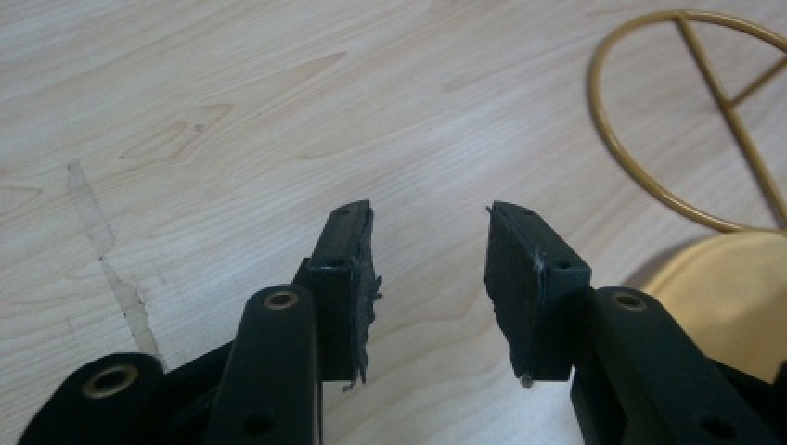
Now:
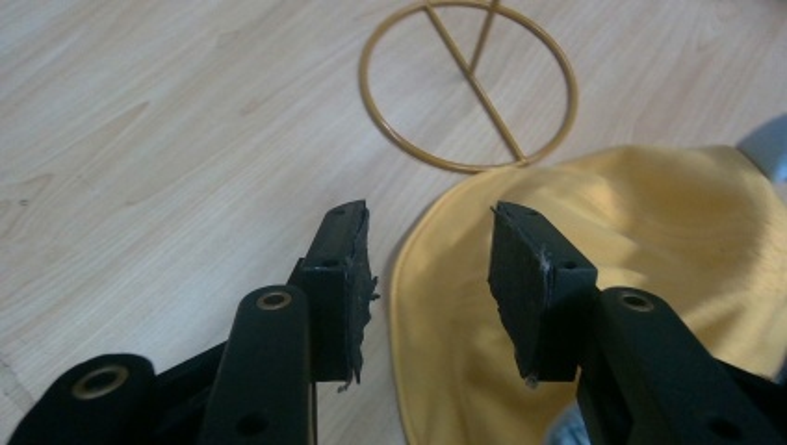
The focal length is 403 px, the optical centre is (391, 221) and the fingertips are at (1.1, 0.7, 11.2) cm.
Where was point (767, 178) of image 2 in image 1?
out of view
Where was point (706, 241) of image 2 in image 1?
out of view
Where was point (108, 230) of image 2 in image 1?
[276, 181]
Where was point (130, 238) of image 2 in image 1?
[298, 196]
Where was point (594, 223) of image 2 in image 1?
out of view
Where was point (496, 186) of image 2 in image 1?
[778, 258]
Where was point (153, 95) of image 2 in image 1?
[351, 47]
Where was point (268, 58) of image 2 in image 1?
[484, 35]
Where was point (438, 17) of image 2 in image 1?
[694, 32]
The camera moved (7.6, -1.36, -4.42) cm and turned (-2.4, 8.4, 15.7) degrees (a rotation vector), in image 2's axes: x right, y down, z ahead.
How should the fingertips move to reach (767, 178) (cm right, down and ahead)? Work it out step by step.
Same point in image 1: out of view, so can't triangulate
Estimated depth ≈ 13.0 cm
Right of the camera ≈ 12.3 cm
Down from the camera ≈ -1.4 cm
Offset = (right, down, depth) - fingertips = (12.3, -1.4, 13.0) - (1.1, 0.7, 11.2) = (11.2, -2.1, 1.8) cm
Between the fingers? no
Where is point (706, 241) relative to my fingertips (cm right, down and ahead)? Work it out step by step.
Same point in image 1: out of view, so can't triangulate
Estimated depth ≈ 13.4 cm
Right of the camera = (x - centre x) * depth / focal length = (706 - 391) * 13.4 / 403 = 10.5 cm
Down from the camera = (y - centre y) * depth / focal length = (241 - 221) * 13.4 / 403 = 0.7 cm
Offset = (right, down, depth) - fingertips = (10.5, 0.7, 13.4) - (1.1, 0.7, 11.2) = (9.4, 0.0, 2.2) cm
Between the fingers? no
